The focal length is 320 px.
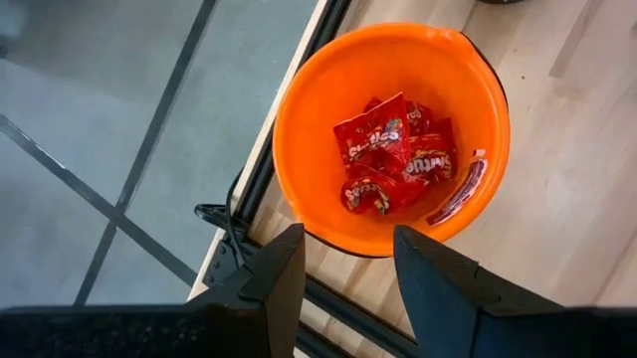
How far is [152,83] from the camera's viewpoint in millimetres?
1617

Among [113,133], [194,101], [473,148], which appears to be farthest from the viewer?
[113,133]

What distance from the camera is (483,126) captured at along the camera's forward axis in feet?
0.753

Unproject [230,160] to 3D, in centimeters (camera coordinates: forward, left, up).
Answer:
(140.8, 39.7, 9.5)

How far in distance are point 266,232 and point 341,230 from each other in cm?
18.4

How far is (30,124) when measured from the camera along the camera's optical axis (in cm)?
193.6

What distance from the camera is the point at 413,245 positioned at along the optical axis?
8.8cm

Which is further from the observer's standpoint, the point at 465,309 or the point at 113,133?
the point at 113,133

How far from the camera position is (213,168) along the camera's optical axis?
143.9cm

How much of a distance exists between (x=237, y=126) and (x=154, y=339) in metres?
1.441

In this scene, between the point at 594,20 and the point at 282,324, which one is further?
the point at 594,20

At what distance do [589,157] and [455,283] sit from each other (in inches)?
12.75

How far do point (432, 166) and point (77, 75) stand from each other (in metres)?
2.223

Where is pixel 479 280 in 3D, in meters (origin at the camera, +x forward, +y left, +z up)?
(0.068, -0.033, -0.021)

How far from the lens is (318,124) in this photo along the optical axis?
290 mm

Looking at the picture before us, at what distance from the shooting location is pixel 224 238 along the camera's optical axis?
401 mm

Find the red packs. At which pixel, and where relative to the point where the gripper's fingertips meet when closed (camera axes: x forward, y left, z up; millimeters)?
(392,158), offset (169, -51, 40)

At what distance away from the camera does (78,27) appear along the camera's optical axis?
184.8 centimetres
